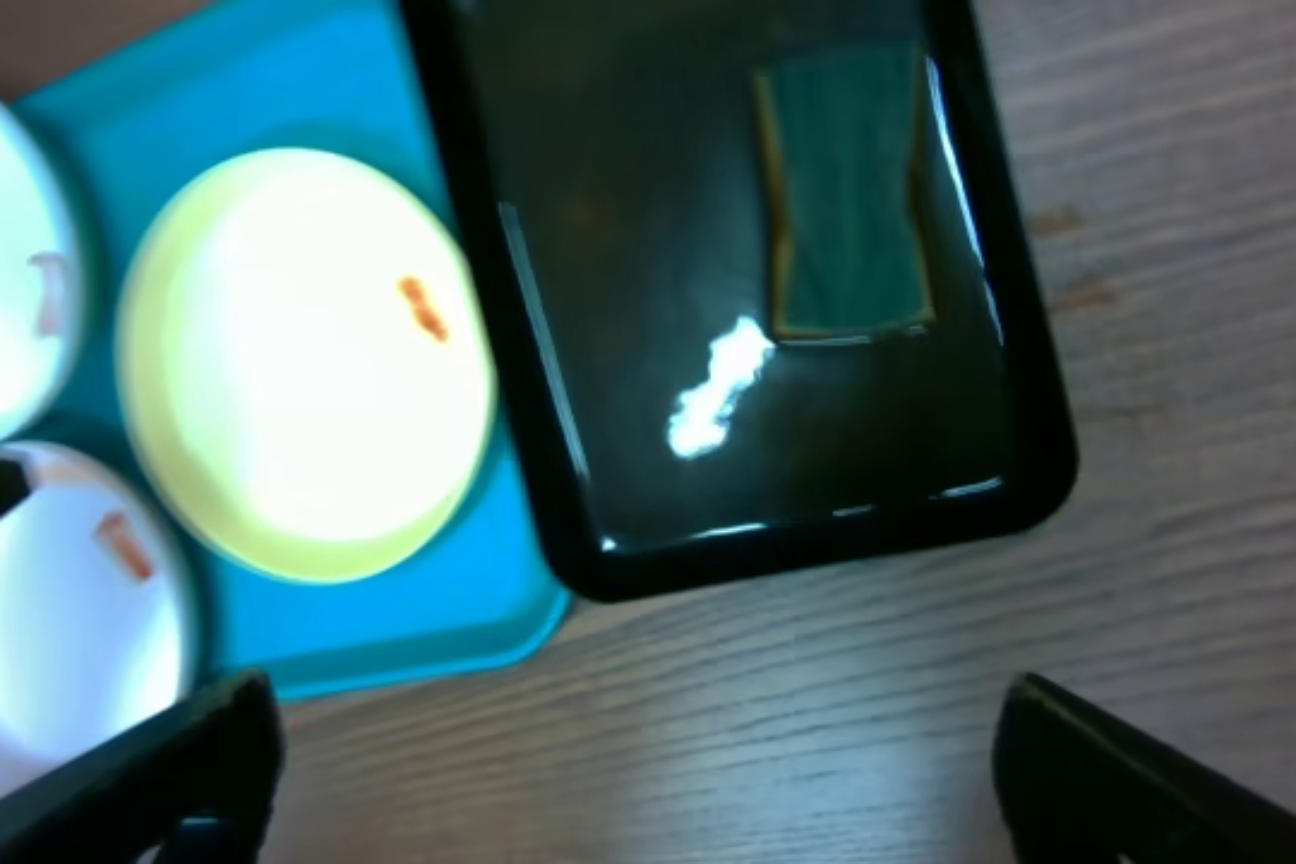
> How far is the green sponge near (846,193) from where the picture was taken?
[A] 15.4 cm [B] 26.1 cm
B
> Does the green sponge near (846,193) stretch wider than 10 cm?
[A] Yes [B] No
B
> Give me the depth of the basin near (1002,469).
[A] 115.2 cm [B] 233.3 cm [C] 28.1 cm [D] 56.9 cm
C
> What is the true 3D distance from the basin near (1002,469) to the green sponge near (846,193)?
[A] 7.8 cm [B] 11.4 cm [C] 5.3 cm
B
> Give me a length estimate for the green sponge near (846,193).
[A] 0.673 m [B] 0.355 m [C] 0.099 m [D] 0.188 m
C
